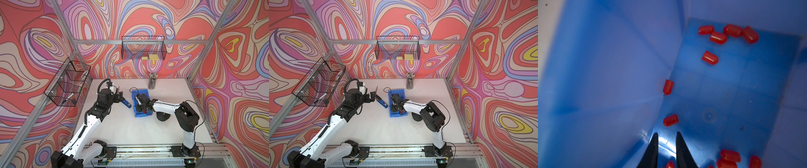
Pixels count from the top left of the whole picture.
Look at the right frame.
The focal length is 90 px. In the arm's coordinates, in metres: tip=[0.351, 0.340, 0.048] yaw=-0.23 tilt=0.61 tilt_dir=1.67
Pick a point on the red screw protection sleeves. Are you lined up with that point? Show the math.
Red screw protection sleeves: pixel (671, 120)
Spot straight below the gripper: (673, 127)
Offset right in the picture: about -0.002 m
Offset up in the picture: about 0.010 m
Picture right, in the arm's axes = (cos(yaw), sin(yaw)) = (cos(-0.23), sin(-0.23)) = (0.974, -0.228)
Picture up, in the arm's axes = (-sin(yaw), cos(yaw)) = (0.228, 0.974)
Move = offset right * picture right + offset up * picture up = -0.002 * (0.974, -0.228) + 0.010 * (0.228, 0.974) = (0.000, 0.010) m
Target = tip + move = (0.351, 0.340) + (0.000, 0.010) = (0.351, 0.350) m
Distance to move = sqrt(0.000^2 + 0.010^2) = 0.010 m
Lined up (within 0.02 m)? 0.010 < 0.02, so yes
